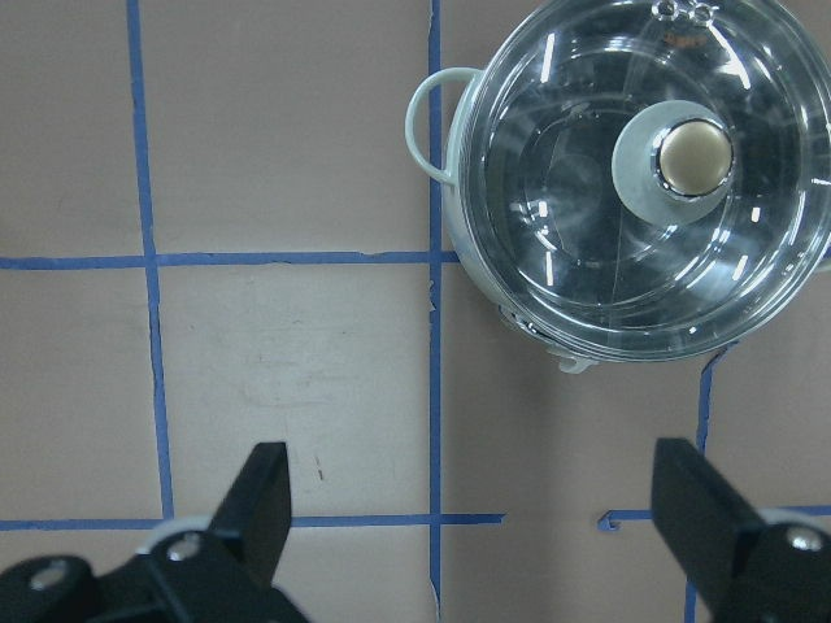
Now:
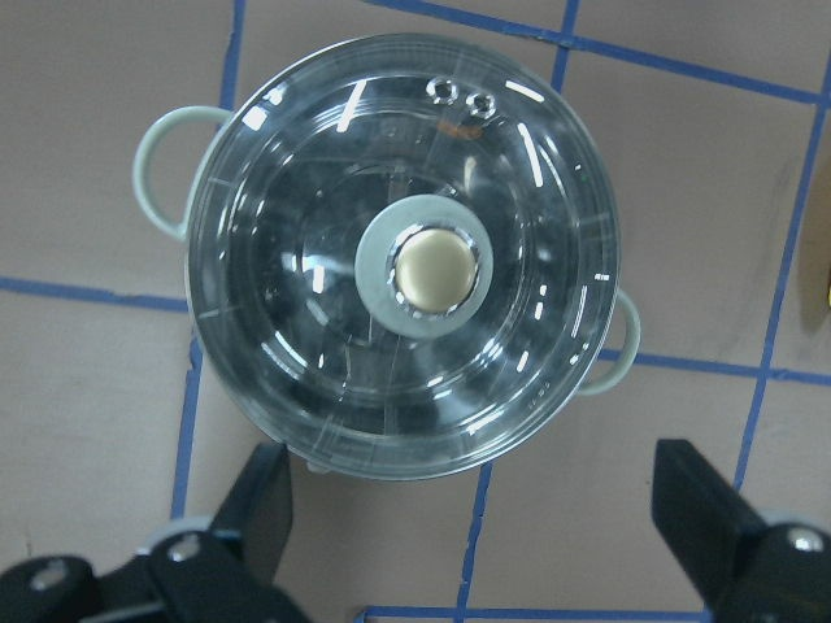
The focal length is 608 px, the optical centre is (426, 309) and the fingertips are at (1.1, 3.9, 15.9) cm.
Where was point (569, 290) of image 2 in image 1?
[792, 187]
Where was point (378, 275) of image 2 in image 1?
[635, 175]
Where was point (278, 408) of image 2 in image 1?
[549, 313]
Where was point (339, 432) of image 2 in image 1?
[601, 330]
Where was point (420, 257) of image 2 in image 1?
[684, 145]
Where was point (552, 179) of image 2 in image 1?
[765, 83]
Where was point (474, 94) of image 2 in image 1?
[694, 7]
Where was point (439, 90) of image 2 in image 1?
[662, 9]
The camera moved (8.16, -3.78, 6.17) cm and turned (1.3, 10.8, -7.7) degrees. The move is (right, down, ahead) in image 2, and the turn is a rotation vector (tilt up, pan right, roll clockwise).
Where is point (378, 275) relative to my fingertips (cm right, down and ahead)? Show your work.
Same point in image 1: (635, 175)
Lens distortion: small
Corrected for the turn = (635, 175) rotated by (-1.3, -10.8, 7.7) degrees = (527, 216)
Shift in x = 527 - 378 = 149 px
Pixels from centre = 527 - 426 = 101 px
Depth = (focal length * move right - pixels from centre * move ahead) / shift = (608 * 8.16 - 101 * 6.17) / 149 = (4961.28 - 623.17) / 149 = 4338.11 / 149 = 29.1 cm
Right of the camera = (x - centre x) * depth / focal length = (378 - 426) * 29.1 / 608 = -2.3 cm
Down from the camera = (y - centre y) * depth / focal length = (275 - 309) * 29.1 / 608 = -1.6 cm
Offset = (right, down, depth) - fingertips = (-2.3, -1.6, 29.1) - (1.1, 3.9, 15.9) = (-3.4, -5.5, 13.2) cm
Between the fingers? no
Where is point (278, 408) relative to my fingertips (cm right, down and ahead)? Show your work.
Same point in image 1: (549, 313)
Lens distortion: small
Corrected for the turn = (549, 313) rotated by (-1.3, -10.8, 7.7) degrees = (431, 335)
Shift in x = 431 - 278 = 153 px
Pixels from centre = 431 - 426 = 5 px
Depth = (focal length * move right - pixels from centre * move ahead) / shift = (608 * 8.16 - 5 * 6.17) / 153 = (4961.28 - 30.85) / 153 = 4930.43 / 153 = 32.2 cm
Right of the camera = (x - centre x) * depth / focal length = (278 - 426) * 32.2 / 608 = -7.8 cm
Down from the camera = (y - centre y) * depth / focal length = (408 - 309) * 32.2 / 608 = 5.2 cm
Offset = (right, down, depth) - fingertips = (-7.8, 5.2, 32.2) - (1.1, 3.9, 15.9) = (-8.9, 1.3, 16.3) cm
Between the fingers? no
